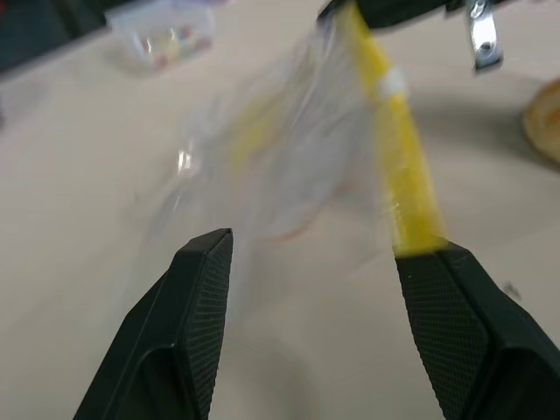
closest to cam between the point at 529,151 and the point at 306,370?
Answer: point at 306,370
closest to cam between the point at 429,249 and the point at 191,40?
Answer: point at 429,249
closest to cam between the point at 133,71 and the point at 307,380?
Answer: point at 307,380
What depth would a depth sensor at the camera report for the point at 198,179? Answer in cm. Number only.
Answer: 25.1
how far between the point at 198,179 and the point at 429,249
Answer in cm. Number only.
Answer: 20.0
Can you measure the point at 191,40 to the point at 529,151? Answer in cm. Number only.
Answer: 37.0
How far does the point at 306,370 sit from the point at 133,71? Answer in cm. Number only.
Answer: 40.9
